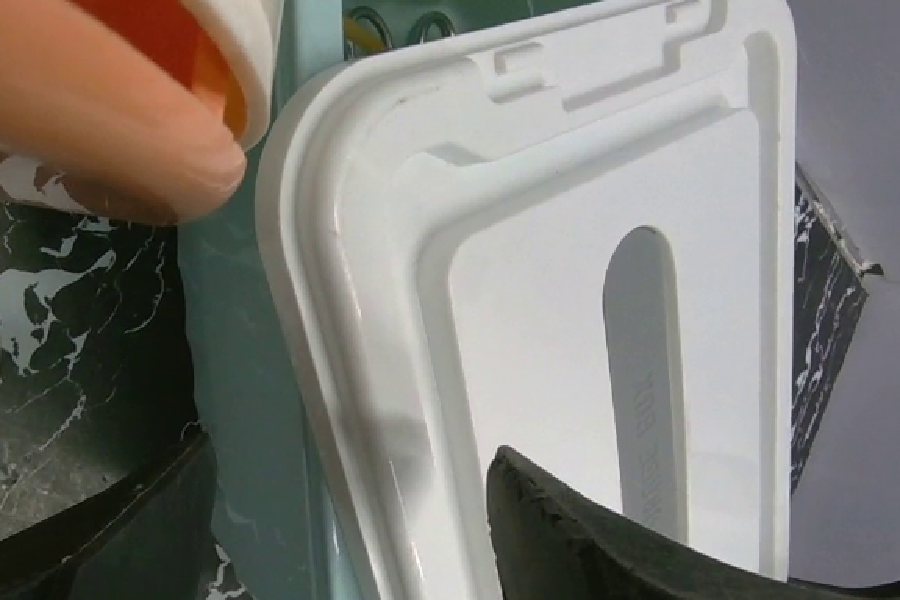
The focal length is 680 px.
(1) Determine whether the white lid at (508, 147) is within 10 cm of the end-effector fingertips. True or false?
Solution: True
